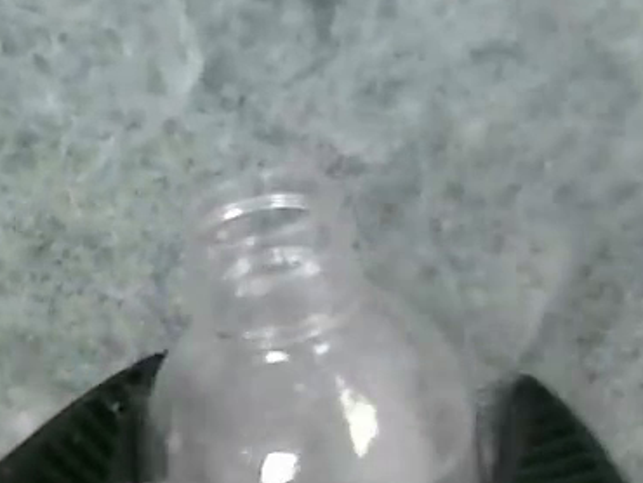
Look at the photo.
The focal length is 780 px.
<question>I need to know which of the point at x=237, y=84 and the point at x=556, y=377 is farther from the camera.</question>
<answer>point at x=556, y=377</answer>
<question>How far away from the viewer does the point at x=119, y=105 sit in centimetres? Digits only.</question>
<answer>11.3</answer>
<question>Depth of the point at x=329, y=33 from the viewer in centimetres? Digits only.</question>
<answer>11.1</answer>
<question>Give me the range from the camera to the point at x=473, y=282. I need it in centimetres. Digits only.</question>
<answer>12.8</answer>
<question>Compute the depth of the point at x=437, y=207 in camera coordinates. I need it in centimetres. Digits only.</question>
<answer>12.2</answer>
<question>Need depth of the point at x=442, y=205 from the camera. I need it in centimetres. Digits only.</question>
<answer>12.2</answer>
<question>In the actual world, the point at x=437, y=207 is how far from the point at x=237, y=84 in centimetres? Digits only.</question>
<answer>3.6</answer>
